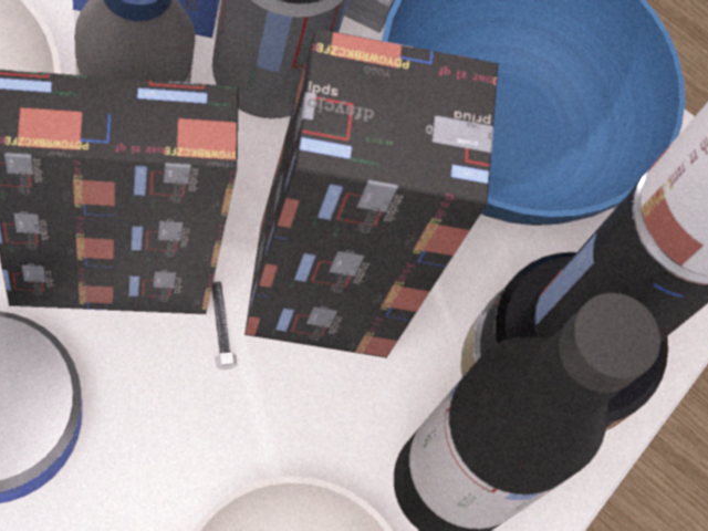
Please give distance of the box near (107, 188) from the bolt near (221, 328). Round it. ~15 centimeters
The bowl near (561, 95) or the bottle near (523, 418): which one is farther away from the camera? the bowl
I'm trying to figure out how much farther back point (485, 12) is than the box near (107, 188). Any idea? Round it. ~21 centimeters
Which one is more distant from the lens: point (252, 81) or point (184, 215)? point (252, 81)
How far does the bolt near (221, 328) lie from the point of view of this shot? Round it. ~66 centimeters
Compute the depth of point (659, 443) in camera coordinates. Round it. ~156 centimeters
